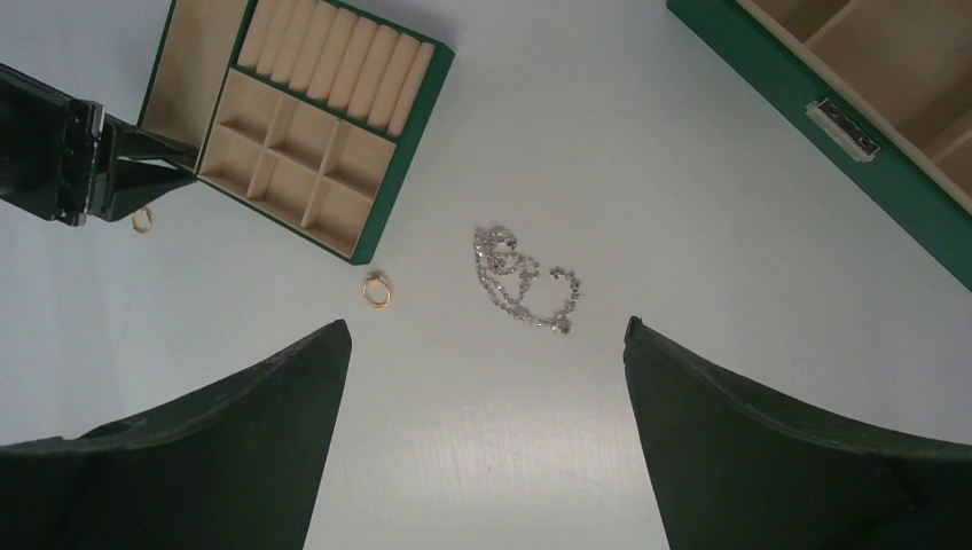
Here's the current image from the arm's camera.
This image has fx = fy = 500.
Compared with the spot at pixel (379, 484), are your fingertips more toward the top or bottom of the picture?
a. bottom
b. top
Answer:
b
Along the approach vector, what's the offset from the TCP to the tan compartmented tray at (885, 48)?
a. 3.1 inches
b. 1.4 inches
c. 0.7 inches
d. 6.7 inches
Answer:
d
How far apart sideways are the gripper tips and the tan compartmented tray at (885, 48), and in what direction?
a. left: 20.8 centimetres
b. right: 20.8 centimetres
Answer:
b
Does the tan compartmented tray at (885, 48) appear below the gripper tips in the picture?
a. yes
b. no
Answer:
b
